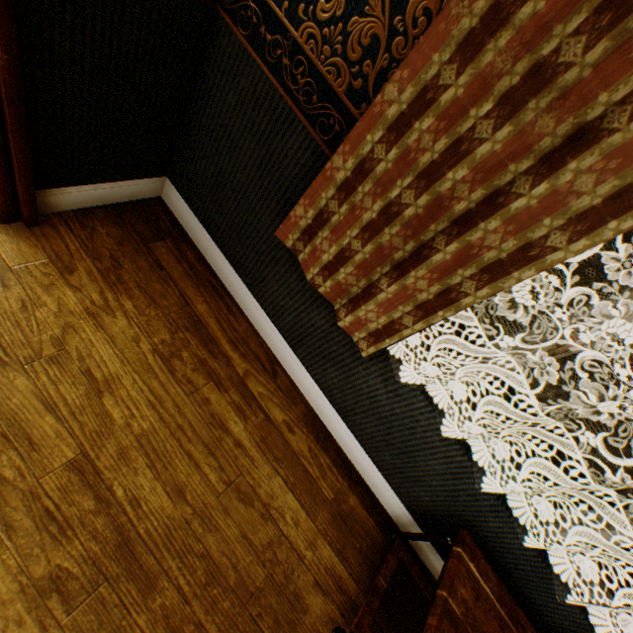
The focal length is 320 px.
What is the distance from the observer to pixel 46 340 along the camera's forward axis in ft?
4.64

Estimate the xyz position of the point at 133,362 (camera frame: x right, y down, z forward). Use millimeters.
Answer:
(-910, 228, 1569)

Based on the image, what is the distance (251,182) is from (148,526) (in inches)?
63.8

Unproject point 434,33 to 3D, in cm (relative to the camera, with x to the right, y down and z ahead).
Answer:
(31, -75, 83)

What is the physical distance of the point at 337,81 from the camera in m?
1.14

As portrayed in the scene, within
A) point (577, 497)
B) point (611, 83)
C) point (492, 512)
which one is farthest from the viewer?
point (577, 497)

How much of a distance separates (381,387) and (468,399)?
0.47 metres

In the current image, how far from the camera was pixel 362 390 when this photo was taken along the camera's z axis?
5.62ft

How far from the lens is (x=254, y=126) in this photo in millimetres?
1430

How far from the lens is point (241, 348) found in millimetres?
1938

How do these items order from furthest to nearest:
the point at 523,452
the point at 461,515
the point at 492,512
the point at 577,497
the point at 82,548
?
the point at 523,452
the point at 577,497
the point at 461,515
the point at 492,512
the point at 82,548

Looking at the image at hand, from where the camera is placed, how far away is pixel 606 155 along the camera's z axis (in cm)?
74

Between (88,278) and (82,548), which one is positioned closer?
(82,548)

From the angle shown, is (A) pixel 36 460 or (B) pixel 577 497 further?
(B) pixel 577 497

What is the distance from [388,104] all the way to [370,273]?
57cm

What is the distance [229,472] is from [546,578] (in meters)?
1.59

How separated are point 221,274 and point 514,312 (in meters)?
6.10

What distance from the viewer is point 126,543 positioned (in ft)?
4.18

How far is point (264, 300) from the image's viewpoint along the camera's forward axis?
190 centimetres

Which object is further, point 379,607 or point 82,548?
point 379,607

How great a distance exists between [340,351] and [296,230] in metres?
0.67

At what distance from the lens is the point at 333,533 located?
176 centimetres

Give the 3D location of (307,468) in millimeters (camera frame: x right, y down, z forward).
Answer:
(-55, 883, 1841)
